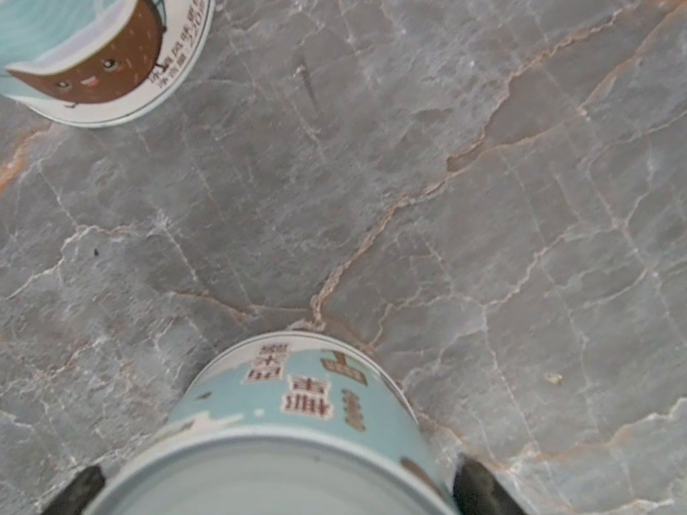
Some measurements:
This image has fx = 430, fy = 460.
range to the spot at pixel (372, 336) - 0.128 meters.
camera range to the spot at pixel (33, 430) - 0.126 meters.
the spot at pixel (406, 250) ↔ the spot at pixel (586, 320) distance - 0.051 meters.
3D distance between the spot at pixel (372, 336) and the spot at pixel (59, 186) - 0.104 meters.
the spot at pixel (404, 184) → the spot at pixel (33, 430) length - 0.135 meters.
